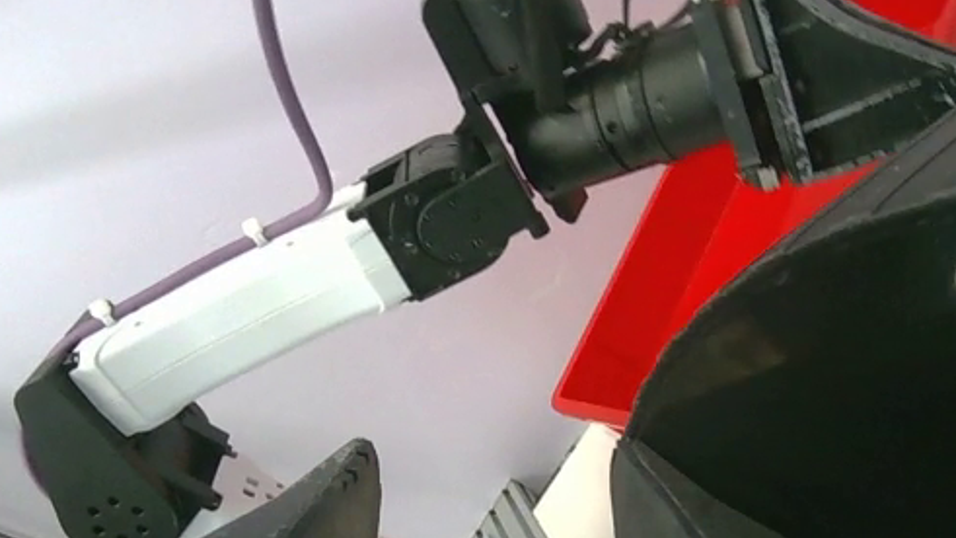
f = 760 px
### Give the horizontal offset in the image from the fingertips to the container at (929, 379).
0.070 metres to the right.

